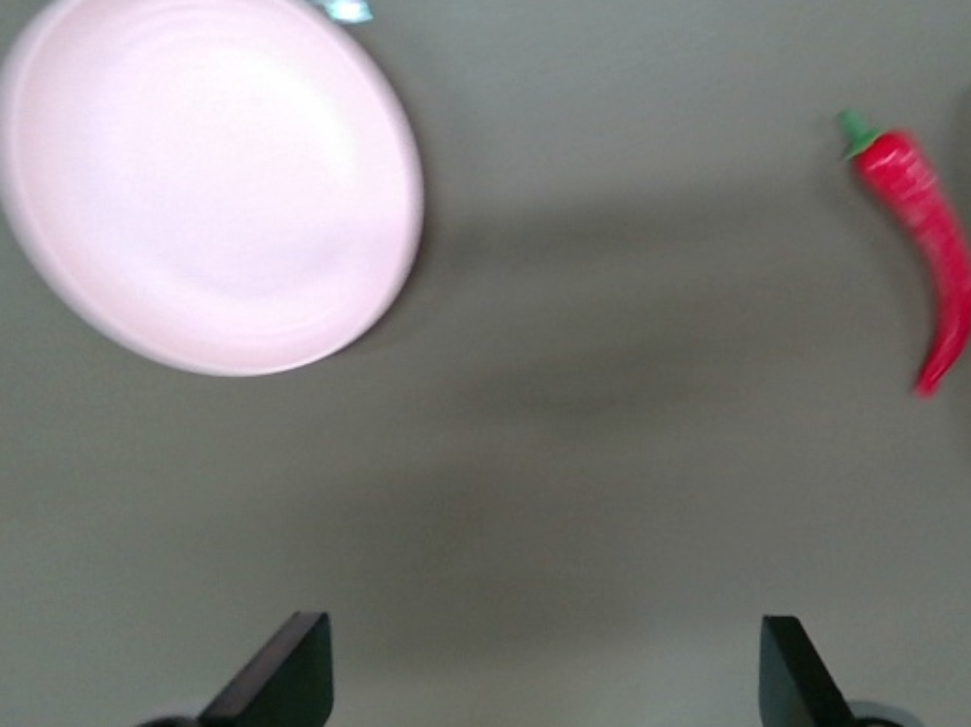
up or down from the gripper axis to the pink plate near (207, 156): Up
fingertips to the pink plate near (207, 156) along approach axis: 8.6 inches
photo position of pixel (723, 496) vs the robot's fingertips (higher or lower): Higher
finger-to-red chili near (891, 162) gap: 12.3 inches
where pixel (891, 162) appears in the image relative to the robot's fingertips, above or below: Above
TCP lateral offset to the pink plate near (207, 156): Left: 7.4 inches
